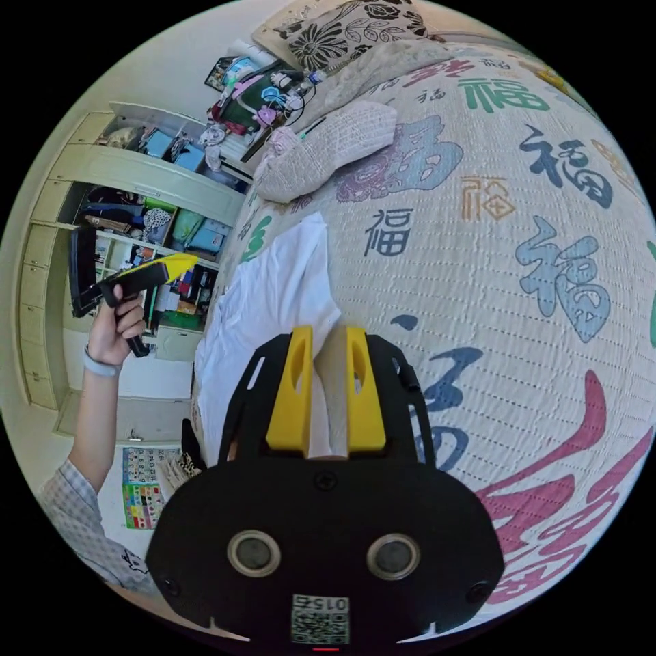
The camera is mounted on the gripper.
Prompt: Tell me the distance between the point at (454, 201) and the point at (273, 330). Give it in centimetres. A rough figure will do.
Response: 25

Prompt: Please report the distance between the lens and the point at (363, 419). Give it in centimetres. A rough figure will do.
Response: 7

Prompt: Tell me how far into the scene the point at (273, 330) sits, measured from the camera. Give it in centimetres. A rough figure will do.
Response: 25

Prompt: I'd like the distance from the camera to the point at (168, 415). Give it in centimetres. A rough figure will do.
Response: 194

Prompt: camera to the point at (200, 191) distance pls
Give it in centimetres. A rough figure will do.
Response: 133

